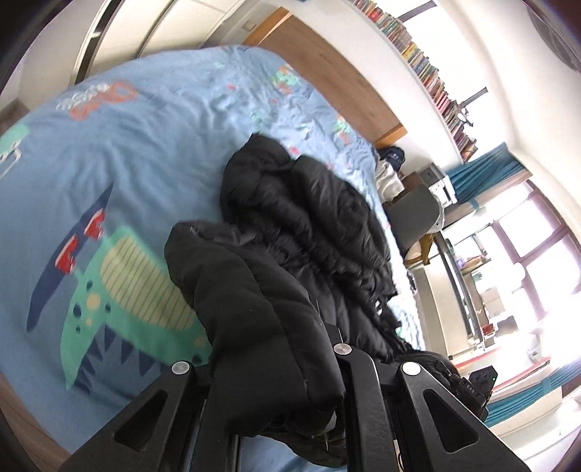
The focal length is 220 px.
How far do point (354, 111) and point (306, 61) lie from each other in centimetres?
59.6

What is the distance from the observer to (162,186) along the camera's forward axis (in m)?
0.299

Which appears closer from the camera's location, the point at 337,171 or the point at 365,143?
the point at 337,171

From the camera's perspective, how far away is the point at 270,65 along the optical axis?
1102mm

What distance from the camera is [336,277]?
43.0 centimetres

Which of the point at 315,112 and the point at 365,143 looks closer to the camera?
the point at 315,112

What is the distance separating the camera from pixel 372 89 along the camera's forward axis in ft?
4.720

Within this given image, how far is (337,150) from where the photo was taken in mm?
1189

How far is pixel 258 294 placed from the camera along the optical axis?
0.086m

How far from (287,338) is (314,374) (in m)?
0.016

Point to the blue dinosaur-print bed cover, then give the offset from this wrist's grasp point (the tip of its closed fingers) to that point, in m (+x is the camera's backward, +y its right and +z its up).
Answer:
(120, 155), offset (-0.132, -0.285, 0.185)

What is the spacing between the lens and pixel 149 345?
196mm

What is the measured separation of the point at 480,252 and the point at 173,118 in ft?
8.143

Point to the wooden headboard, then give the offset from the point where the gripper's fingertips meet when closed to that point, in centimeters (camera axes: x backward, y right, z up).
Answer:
[326, 69], offset (-121.6, 26.5, 144.9)

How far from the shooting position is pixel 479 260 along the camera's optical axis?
1589 mm

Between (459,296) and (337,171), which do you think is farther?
(459,296)

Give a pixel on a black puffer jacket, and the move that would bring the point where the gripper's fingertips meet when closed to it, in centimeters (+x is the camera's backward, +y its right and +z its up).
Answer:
(312, 232), offset (-25.9, 3.2, 6.0)

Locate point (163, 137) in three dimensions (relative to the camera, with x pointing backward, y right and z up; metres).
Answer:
(-0.340, -0.250, 0.211)

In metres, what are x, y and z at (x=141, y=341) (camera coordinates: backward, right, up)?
(-0.192, -0.171, -0.106)

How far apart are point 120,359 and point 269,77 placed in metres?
1.466
